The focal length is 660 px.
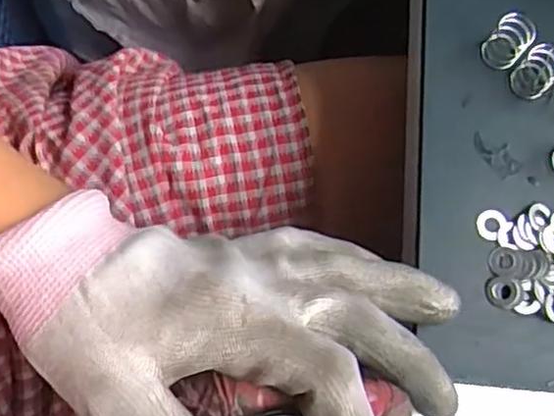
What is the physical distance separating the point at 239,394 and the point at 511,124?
15.6cm

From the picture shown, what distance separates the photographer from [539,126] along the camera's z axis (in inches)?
10.63

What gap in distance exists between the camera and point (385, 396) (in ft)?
0.72

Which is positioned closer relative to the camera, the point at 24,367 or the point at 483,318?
the point at 483,318

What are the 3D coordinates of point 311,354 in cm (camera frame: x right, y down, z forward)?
(1.0, 4.4, 19.7)

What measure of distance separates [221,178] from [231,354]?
0.15 meters

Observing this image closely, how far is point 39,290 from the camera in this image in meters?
0.21

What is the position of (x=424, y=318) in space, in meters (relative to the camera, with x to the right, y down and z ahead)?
(0.054, 0.041, 0.242)

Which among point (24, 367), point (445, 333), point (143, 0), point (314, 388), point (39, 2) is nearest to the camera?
point (314, 388)

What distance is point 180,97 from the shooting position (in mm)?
358

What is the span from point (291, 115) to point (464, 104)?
9.8 centimetres

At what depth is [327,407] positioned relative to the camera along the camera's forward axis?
0.20m

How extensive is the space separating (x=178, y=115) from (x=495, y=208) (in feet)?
0.56

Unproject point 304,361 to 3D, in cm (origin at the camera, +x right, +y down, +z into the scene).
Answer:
(0.8, 4.6, 19.6)

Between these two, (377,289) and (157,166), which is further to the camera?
(157,166)

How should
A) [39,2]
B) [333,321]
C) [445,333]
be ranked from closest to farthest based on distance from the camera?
[333,321] → [445,333] → [39,2]

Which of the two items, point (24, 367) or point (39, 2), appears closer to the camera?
point (24, 367)

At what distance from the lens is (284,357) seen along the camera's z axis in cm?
19.9

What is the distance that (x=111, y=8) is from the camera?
0.53m

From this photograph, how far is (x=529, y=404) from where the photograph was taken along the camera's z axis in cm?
24.5

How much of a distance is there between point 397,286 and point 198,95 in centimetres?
17.0

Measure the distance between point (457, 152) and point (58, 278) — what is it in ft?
0.53

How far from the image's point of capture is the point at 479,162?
0.27 meters
